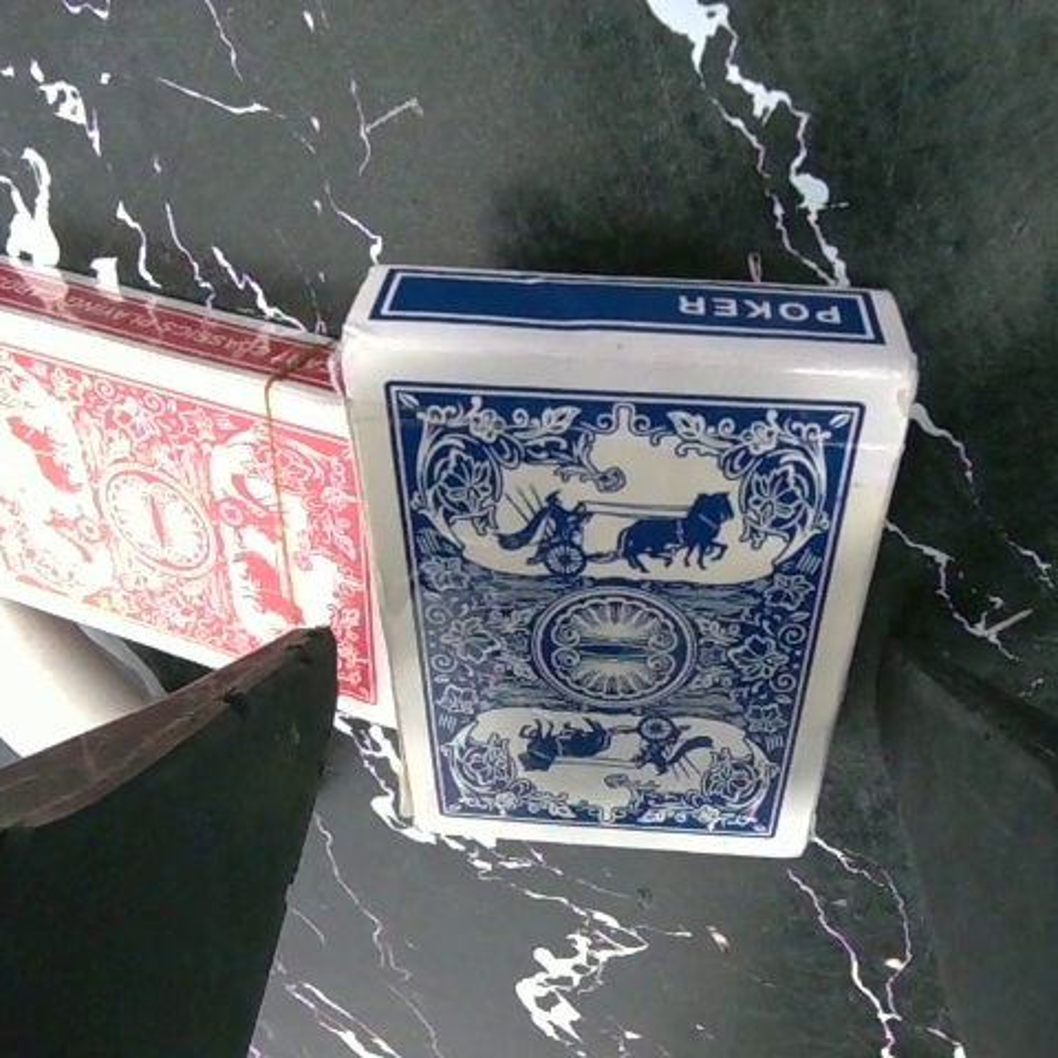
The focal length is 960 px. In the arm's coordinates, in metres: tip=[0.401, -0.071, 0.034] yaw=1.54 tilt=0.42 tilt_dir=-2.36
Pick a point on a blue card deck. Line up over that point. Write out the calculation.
Blue card deck: at (624, 435)
Spot straight below the gripper: (602, 651)
Error right in the image ≈ 0.008 m
Error up in the image ≈ 0.046 m
Image right, in the arm's axes = (cos(yaw), sin(yaw)) = (cos(1.54), sin(1.54)) = (0.031, 1.000)
Image up, in the arm's axes = (-sin(yaw), cos(yaw)) = (-1.000, 0.031)
Move = error right × image right + error up × image up = 0.008 × (0.031, 1.000) + 0.046 × (-1.000, 0.031) = (-0.046, 0.009) m
Goal = tip + move = (0.401, -0.071) + (-0.046, 0.009) = (0.355, -0.062) m
Distance to move = √((-0.046)² + 0.009²) = 0.047 m
Lined up already (within 0.02 m)? 0.047 ≥ 0.02, so no
